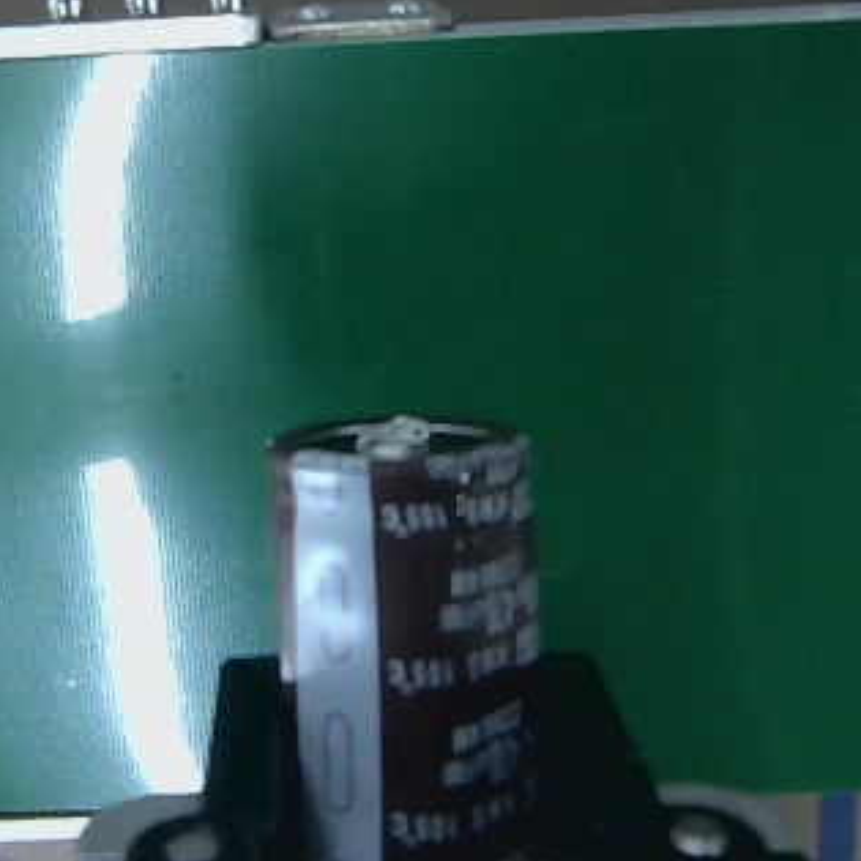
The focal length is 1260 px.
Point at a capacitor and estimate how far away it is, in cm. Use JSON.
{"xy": [403, 515], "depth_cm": 13.1}
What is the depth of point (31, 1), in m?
0.29
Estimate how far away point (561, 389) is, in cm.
23.4
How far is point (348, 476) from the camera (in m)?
0.13
